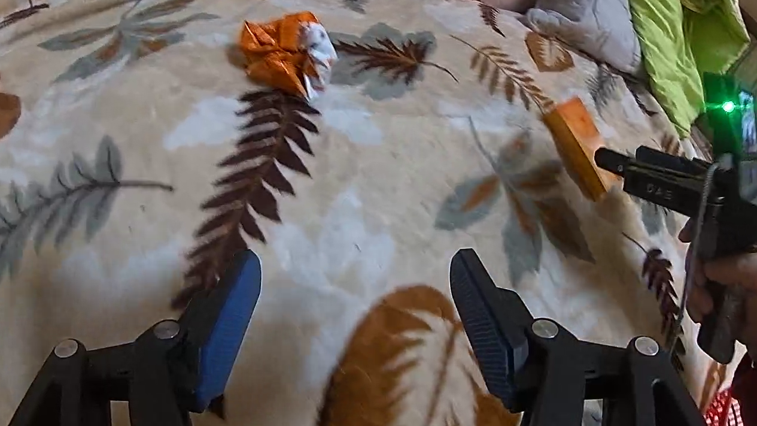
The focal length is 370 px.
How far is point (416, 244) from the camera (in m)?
0.225
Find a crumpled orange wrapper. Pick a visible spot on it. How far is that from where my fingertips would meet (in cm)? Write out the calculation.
Where the fingertips would meet: at (355, 256), depth ≈ 13.1 cm
Crumpled orange wrapper: at (287, 52), depth ≈ 26.1 cm
Ahead = object depth − fingertip depth = 26.1 − 13.1 = 13.0 cm
Right of the fingertips ≈ -5.1 cm
Down from the fingertips ≈ -11.5 cm
Straight-line distance = √(ahead² + right² + down²) = √(13.0² + (-5.1)² + (-11.5)²) = 18.1 cm
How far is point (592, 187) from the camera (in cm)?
30.7
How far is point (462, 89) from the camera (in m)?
0.351
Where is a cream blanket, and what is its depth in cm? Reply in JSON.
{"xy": [60, 181], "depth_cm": 16.5}
